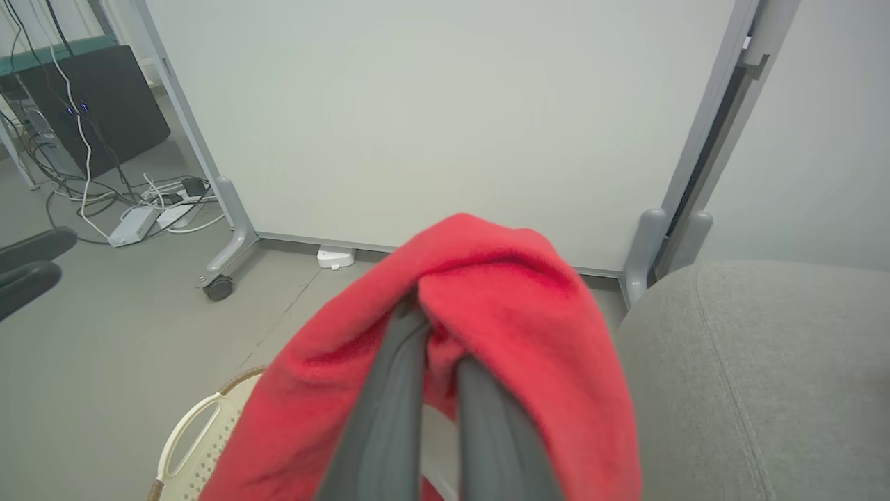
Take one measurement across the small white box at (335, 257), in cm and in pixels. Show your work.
True size ≈ 9.8 cm
Endpoints: (317, 256), (354, 260)
Size in the image = √((354 − 317)² + (260 − 256)²) = 37 px
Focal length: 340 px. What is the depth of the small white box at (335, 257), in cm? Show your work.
Distance from the camera = focal length × true size ÷ size in the image = 340 × 9.8 ÷ 37 = 90.1 cm
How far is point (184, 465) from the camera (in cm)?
41.6
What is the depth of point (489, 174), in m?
0.66
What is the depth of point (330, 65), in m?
0.59
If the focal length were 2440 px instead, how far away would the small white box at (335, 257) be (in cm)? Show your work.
Distance from the camera = focal length × true size ÷ size in the image = 2440 × 9.8 ÷ 37 = 646.3 cm
